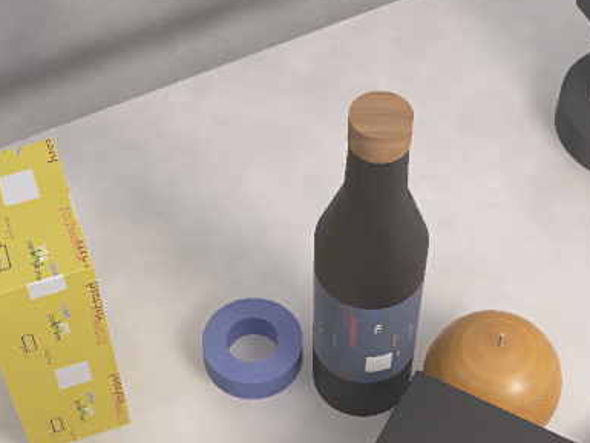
Operator: what depth is the point at (515, 433) at
Robot: 61.3 centimetres
Operator: What's the camera depth reading for the point at (495, 359)?
Robot: 64.9 centimetres
Operator: Compute the depth of the point at (423, 385) in camera coordinates.
Robot: 63.0 centimetres
Operator: What is the distance between the camera and the point at (351, 377)?
Robot: 67.6 centimetres
Operator: does the point at (514, 62) sit closer to the lens than the point at (557, 383) does
Robot: no
Operator: How far into the scene is the point at (462, 269), counting from the camera?
Robot: 77.6 centimetres
Operator: dist the point at (423, 385) to the point at (351, 377)?
Robot: 5.8 centimetres
